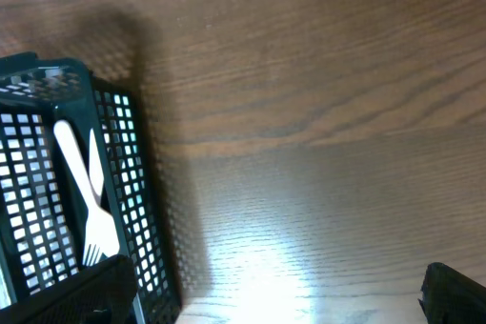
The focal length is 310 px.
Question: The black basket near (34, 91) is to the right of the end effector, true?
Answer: no

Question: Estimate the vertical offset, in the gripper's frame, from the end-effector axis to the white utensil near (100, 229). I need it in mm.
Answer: 127mm down

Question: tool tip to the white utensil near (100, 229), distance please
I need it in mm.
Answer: 310mm

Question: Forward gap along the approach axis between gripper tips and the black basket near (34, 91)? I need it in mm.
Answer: 221mm

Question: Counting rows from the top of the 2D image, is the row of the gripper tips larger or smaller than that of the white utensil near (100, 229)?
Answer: larger

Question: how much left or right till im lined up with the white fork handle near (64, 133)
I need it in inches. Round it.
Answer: 9in to the left

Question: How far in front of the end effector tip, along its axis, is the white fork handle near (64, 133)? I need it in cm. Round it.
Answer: 25cm

